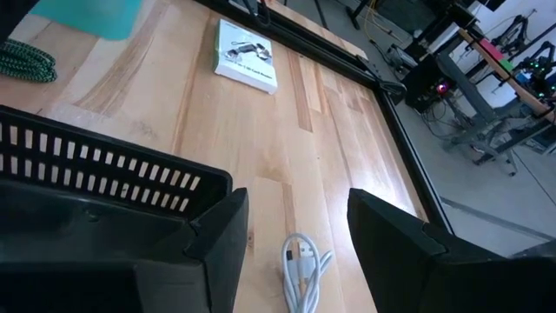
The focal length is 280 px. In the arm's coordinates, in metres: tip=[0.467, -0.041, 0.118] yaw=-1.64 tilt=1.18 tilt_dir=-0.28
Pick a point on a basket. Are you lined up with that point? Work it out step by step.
Basket: at (61, 156)
Where the gripper would land if lowered straight down: (204, 299)
Offset right in the picture ≈ -0.111 m
Offset up in the picture ≈ 0.053 m
Picture right, in the arm's axes = (cos(yaw), sin(yaw)) = (cos(-1.64), sin(-1.64)) = (-0.069, -0.998)
Picture up, in the arm's axes = (-sin(yaw), cos(yaw)) = (0.998, -0.069)
Move = offset right · picture right + offset up · picture up = -0.111 · (-0.069, -0.998) + 0.053 · (0.998, -0.069) = (0.061, 0.107) m
New position = tip + move = (0.467, -0.041) + (0.061, 0.107) = (0.528, 0.066) m
Length of the move = √(0.061² + 0.107²) = 0.123 m
Lined up (within 0.02 m)? 0.123 ≥ 0.02, so no
